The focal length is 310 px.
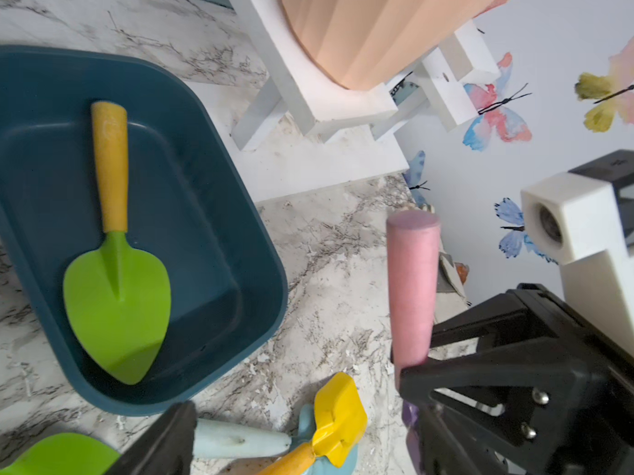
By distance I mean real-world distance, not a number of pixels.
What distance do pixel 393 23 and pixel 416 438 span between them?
0.24 metres

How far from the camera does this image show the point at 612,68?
1.626ft

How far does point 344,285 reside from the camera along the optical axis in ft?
1.38

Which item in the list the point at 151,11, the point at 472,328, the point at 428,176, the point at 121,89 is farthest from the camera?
the point at 428,176

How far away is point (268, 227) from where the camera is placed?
37.0 centimetres

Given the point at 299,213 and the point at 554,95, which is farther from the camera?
the point at 554,95

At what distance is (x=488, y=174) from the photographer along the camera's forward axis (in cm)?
63.4

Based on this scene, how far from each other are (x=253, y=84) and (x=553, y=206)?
16.76 inches

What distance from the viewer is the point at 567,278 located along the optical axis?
0.15 m

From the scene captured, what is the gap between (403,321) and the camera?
0.15 meters

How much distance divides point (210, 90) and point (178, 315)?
0.826 feet

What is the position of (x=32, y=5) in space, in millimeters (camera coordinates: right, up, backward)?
(-264, 202, -278)

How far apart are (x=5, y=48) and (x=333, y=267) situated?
354 millimetres

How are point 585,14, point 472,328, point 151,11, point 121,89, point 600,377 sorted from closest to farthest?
point 600,377 → point 472,328 → point 121,89 → point 151,11 → point 585,14

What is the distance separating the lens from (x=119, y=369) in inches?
8.23

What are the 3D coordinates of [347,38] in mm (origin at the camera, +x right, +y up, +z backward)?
(21, 131, -221)

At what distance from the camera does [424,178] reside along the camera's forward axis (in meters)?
0.71

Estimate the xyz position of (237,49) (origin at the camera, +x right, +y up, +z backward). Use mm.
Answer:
(-118, 258, -453)

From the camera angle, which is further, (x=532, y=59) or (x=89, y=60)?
(x=532, y=59)

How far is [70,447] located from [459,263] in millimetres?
711

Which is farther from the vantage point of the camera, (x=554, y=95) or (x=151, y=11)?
(x=554, y=95)

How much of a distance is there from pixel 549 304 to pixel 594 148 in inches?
20.33

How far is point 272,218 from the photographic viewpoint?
14.92 inches
